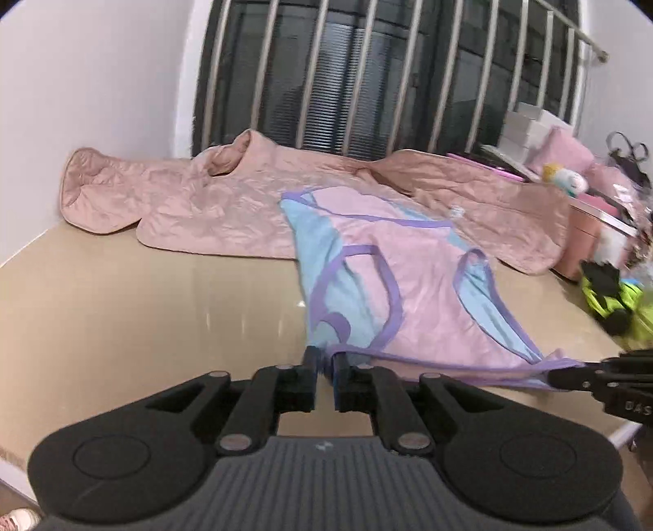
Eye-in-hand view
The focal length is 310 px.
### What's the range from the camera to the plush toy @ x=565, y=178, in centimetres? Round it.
Maybe 49 centimetres.

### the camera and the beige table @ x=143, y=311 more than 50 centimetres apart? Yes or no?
No

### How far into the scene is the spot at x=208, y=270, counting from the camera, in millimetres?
The camera is 293 millimetres from the spot at x=208, y=270.

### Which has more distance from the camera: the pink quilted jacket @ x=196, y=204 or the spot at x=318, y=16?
The farther one is the spot at x=318, y=16.

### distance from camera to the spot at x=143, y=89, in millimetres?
It's about 522 millimetres away.

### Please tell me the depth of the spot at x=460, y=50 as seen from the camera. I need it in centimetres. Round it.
That's 74 centimetres.

